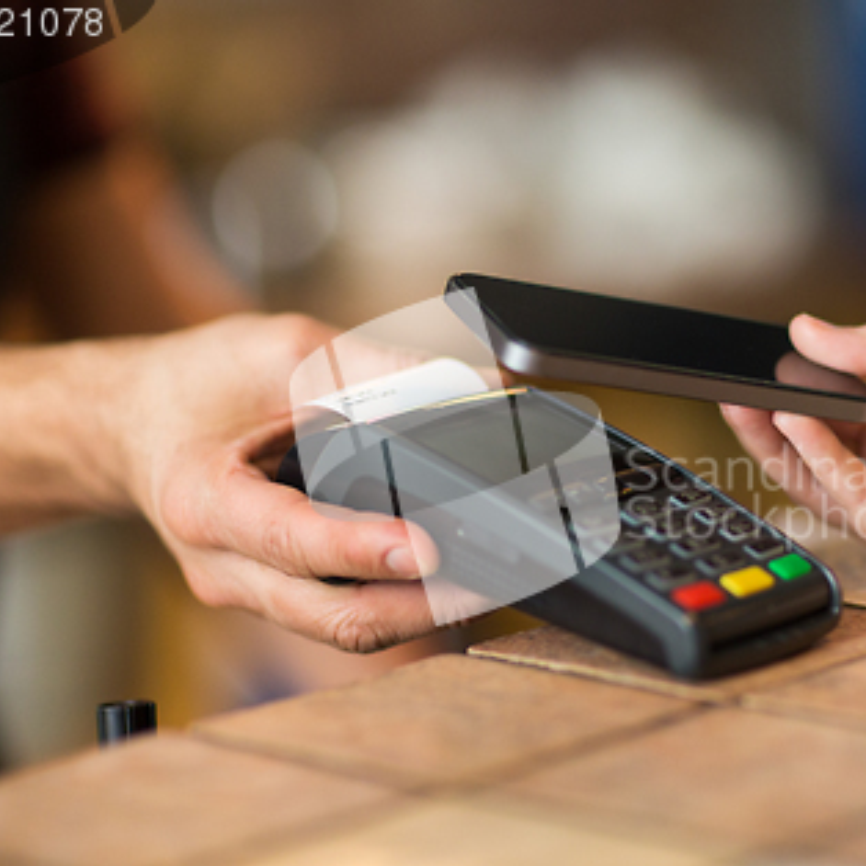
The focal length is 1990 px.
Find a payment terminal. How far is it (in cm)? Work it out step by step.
Pixel: (605, 517)
Opposite edges: (307, 434), (831, 627)
Size in pixels = √((831 - 307)² + (627 - 434)²) = 558 px
Real size ≈ 16.1 cm
Depth = focal length · real size / size in pixels = 1990 · 16.1 / 558 = 57.4 cm
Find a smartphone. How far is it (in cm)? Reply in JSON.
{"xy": [655, 346], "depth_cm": 60.2}
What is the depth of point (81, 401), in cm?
81.8
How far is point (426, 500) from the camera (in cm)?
58.9
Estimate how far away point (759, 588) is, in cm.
56.2
